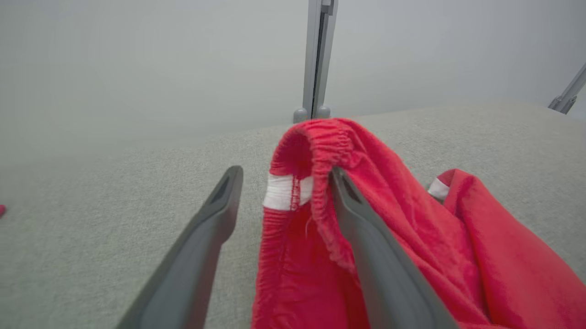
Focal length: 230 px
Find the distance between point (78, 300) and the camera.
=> Depth: 15 centimetres.
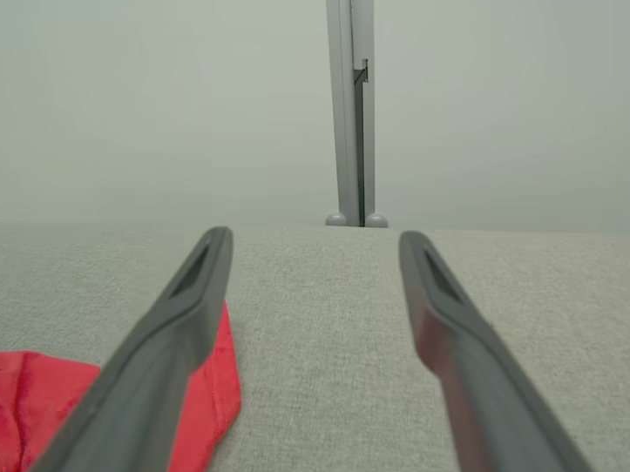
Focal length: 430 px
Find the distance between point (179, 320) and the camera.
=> Depth: 8 centimetres.
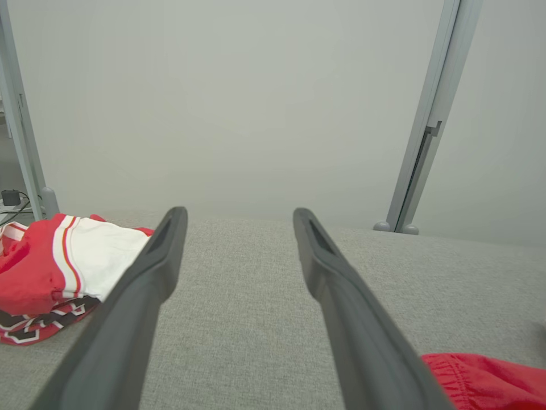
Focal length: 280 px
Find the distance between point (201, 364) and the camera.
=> Depth: 22 centimetres.
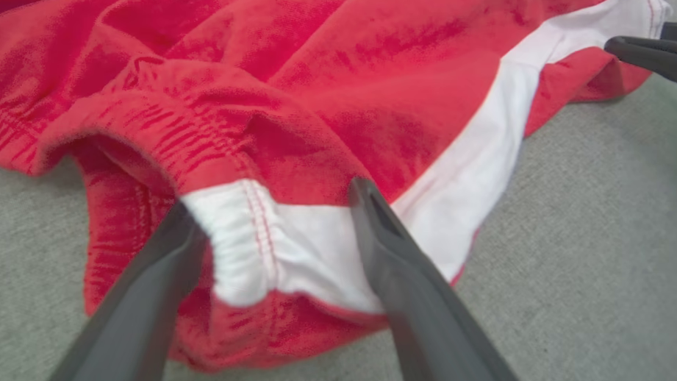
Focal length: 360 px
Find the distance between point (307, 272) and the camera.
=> Depth: 9 centimetres.
